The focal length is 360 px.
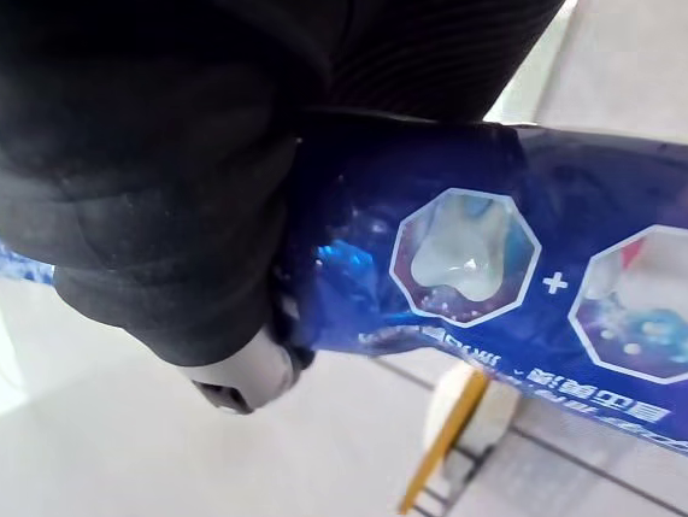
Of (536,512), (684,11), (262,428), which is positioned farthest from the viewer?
(262,428)

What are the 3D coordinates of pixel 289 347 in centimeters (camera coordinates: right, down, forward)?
(-1.6, 2.7, 10.6)

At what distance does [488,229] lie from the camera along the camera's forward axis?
75 millimetres

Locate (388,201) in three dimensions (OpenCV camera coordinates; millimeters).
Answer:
(10, -12, 82)

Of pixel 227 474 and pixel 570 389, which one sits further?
pixel 227 474

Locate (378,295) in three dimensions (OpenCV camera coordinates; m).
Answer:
(0.008, 0.009, 0.086)

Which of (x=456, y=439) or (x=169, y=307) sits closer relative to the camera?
(x=169, y=307)

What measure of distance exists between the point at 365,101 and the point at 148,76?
0.167 ft

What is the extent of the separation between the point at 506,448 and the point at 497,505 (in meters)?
0.100

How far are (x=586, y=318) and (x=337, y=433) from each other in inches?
22.07

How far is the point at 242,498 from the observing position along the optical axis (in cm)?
69.9

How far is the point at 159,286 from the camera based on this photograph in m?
0.069

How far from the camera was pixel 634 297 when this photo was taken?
0.222 feet

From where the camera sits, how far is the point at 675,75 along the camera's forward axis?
283mm

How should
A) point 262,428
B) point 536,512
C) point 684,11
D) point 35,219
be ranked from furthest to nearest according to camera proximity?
point 262,428 > point 536,512 > point 684,11 > point 35,219

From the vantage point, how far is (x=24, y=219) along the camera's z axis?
6.2 centimetres

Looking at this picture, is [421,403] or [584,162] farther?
[421,403]

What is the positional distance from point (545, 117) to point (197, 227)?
1.157 feet

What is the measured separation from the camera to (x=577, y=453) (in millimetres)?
397

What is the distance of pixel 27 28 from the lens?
38 millimetres

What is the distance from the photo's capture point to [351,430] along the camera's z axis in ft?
1.792

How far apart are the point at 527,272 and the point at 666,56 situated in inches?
12.84

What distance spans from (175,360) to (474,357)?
0.232 feet
